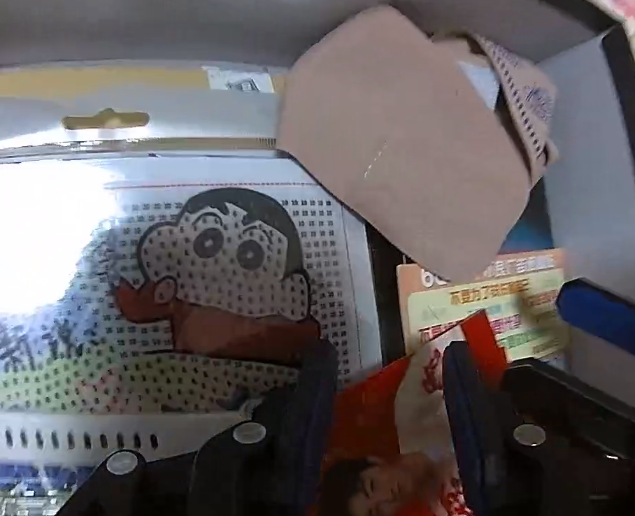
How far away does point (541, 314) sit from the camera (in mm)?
180

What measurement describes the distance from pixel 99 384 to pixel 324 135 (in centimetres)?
10.2

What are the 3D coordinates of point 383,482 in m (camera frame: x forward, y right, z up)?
(0.124, 0.019, -0.072)

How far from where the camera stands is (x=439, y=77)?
0.470ft

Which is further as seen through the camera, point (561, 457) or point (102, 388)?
point (102, 388)

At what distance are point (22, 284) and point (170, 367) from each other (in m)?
0.049

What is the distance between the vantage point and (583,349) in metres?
0.184

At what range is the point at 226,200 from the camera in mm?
124

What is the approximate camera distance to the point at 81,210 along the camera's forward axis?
0.351 ft

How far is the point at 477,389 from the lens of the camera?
9.1 centimetres

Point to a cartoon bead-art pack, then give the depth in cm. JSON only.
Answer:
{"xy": [110, 292], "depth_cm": 10.9}

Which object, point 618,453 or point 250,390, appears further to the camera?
point 250,390

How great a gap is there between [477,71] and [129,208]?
13.5 cm

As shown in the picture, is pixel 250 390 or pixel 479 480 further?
pixel 250 390

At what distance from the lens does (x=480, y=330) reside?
0.159m

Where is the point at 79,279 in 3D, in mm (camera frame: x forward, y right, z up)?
(105, -66, -6)

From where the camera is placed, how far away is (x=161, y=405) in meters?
0.111

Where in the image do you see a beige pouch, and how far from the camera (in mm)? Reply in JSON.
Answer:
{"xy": [410, 152], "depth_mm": 144}

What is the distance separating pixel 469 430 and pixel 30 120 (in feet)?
0.473
